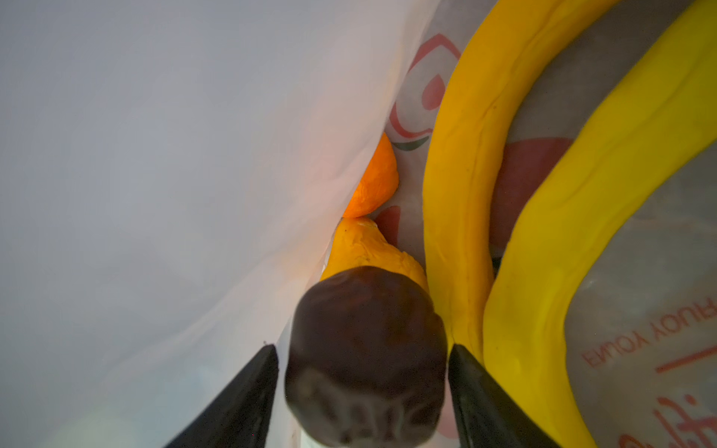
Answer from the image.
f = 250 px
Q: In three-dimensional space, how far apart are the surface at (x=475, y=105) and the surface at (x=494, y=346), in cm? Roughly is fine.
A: About 10 centimetres.
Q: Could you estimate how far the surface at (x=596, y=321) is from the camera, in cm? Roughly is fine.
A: About 11 centimetres.
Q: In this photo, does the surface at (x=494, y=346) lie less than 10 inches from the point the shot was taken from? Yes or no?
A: Yes.
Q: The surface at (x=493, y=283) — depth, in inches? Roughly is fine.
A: About 5 inches.
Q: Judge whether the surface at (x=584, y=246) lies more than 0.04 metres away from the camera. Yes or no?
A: Yes.
